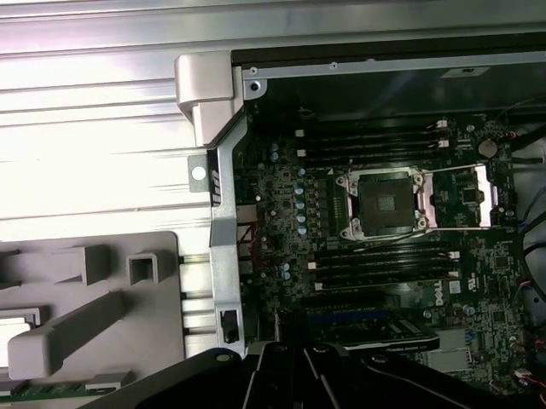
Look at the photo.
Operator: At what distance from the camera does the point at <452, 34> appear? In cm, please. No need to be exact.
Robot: 37 cm
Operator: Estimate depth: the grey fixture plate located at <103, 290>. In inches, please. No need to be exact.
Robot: 14 in
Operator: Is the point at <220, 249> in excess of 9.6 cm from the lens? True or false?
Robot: true
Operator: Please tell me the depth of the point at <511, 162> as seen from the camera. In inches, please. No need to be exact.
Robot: 14 in
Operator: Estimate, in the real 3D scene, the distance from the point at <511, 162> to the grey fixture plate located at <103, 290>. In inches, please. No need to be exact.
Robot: 18 in
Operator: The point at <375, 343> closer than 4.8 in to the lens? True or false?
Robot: false
